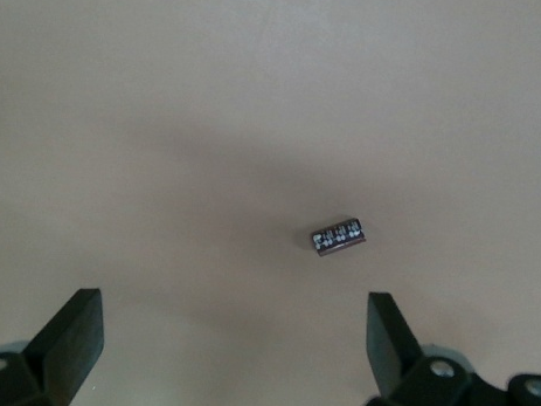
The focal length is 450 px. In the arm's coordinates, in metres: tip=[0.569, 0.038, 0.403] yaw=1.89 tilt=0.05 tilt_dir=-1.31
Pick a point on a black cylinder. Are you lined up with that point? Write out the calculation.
Black cylinder: at (337, 238)
Going straight down, the gripper lands at: (272, 149)
Gap right in the picture ≈ 0.079 m
Gap up in the picture ≈ -0.108 m
Picture right, in the arm's axes = (cos(yaw), sin(yaw)) = (cos(1.89), sin(1.89)) = (-0.314, 0.949)
Picture up, in the arm's axes = (-sin(yaw), cos(yaw)) = (-0.949, -0.314)
Move = gap right * picture right + gap up * picture up = 0.079 * (-0.314, 0.949) + (-0.108) * (-0.949, -0.314) = (0.078, 0.109) m
Goal = tip + move = (0.569, 0.038) + (0.078, 0.109) = (0.647, 0.147) m
Distance to move = sqrt(0.078^2 + 0.109^2) = 0.134 m
Lined up (within 0.02 m)? 0.134 >= 0.02, so no
